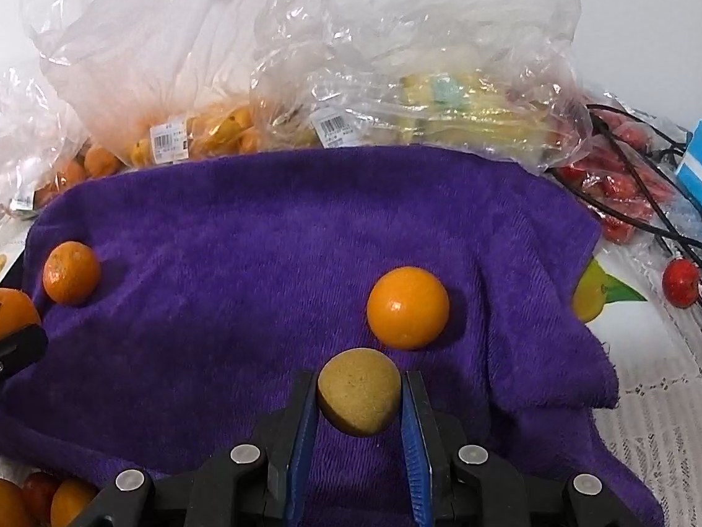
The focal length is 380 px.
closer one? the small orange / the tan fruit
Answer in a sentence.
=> From the camera's viewpoint, the closer of the small orange and the tan fruit is the tan fruit.
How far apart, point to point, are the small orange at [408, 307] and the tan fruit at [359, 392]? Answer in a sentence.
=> The real-world distance between the small orange and the tan fruit is approximately 4.9 centimeters.
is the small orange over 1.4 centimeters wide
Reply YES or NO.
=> YES
